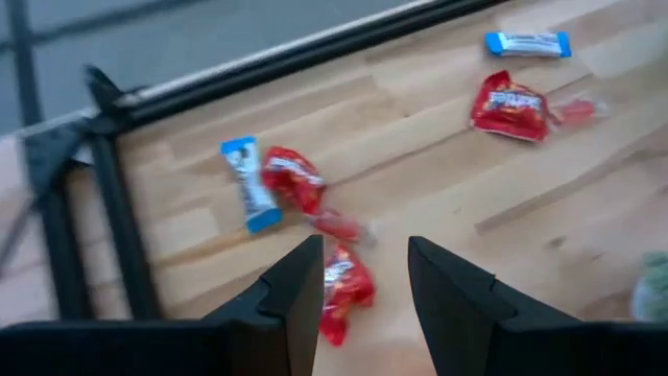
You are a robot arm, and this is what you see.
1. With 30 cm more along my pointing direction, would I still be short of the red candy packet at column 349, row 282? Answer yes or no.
No
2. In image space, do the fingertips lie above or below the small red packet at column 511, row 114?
Below
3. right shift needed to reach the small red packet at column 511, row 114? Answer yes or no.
Yes
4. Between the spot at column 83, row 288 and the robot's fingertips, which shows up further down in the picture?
The spot at column 83, row 288
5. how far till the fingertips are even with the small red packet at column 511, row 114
Approximately 26.3 cm
